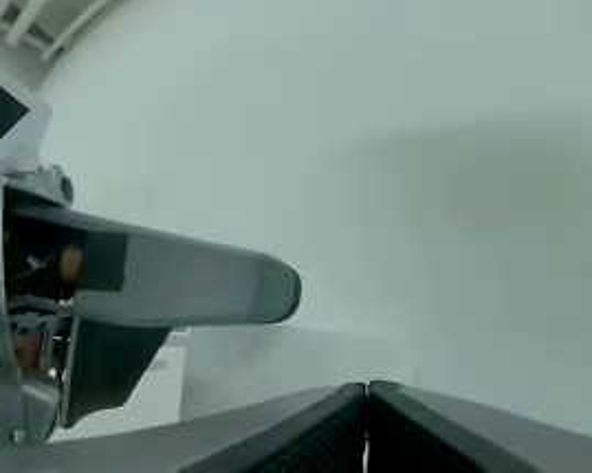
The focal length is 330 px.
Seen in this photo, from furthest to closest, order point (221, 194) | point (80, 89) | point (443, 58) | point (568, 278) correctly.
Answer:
point (80, 89) → point (221, 194) → point (443, 58) → point (568, 278)

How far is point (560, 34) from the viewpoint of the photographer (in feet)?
0.66

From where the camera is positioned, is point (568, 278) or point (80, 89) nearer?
point (568, 278)

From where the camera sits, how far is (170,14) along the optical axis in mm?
780

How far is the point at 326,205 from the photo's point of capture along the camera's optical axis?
273 mm

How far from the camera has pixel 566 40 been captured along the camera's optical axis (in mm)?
195

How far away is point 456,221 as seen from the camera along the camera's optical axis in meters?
0.21

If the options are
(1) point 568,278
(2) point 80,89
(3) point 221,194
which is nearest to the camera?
(1) point 568,278

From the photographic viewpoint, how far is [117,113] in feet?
2.15

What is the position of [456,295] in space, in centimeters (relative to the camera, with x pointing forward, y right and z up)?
(19.2, 10.0, -3.9)

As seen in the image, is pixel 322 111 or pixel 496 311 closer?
pixel 496 311

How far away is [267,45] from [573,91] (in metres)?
0.39

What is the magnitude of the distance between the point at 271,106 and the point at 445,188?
230mm

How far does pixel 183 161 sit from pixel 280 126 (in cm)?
15.3

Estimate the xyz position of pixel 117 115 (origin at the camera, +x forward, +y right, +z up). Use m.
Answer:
(0.651, -0.378, 0.241)

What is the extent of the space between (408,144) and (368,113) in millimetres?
57

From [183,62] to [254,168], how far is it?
1.230 ft

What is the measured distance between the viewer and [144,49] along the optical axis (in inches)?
29.86

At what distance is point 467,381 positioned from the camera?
172 millimetres

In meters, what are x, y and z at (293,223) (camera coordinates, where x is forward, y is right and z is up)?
(0.286, -0.002, 0.011)

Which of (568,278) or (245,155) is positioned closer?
(568,278)

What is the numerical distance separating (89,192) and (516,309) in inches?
25.98

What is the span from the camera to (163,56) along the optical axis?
0.65m
